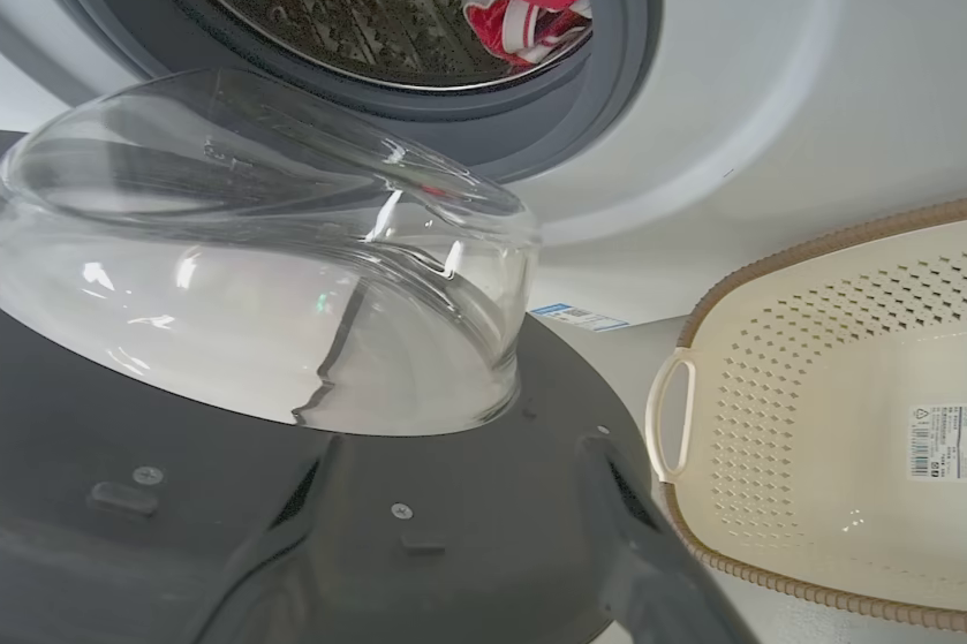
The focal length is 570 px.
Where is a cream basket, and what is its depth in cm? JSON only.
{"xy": [802, 407], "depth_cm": 49.8}
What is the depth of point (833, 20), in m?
0.22
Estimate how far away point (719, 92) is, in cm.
30.1
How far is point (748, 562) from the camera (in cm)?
38.3
